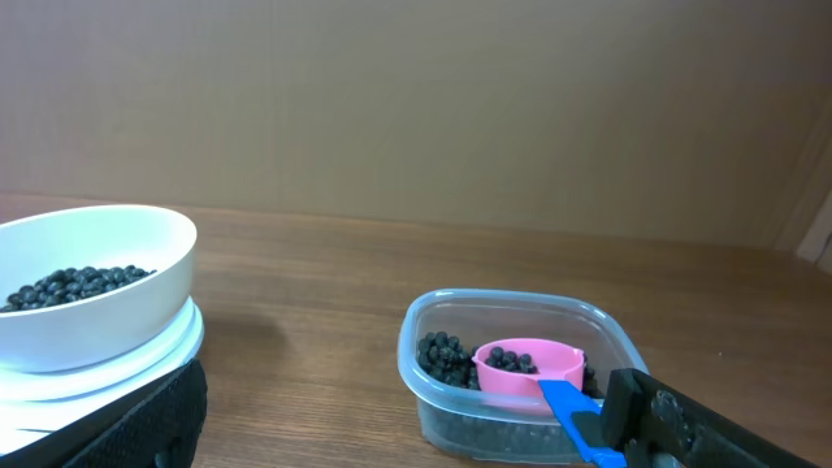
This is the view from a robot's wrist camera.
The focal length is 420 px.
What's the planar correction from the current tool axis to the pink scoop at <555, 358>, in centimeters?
To center the pink scoop at <555, 358> on the tool axis, the gripper moves 10.8 centimeters to the right and 14.7 centimeters down.
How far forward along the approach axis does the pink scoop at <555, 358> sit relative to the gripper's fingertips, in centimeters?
Looks like 17.9 centimeters.
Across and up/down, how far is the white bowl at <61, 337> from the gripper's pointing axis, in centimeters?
To center the white bowl at <61, 337> on the tool axis, the gripper moves 21.6 centimeters to the left and 9.3 centimeters down.
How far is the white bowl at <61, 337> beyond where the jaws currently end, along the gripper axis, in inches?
I'd say 5.2 inches.
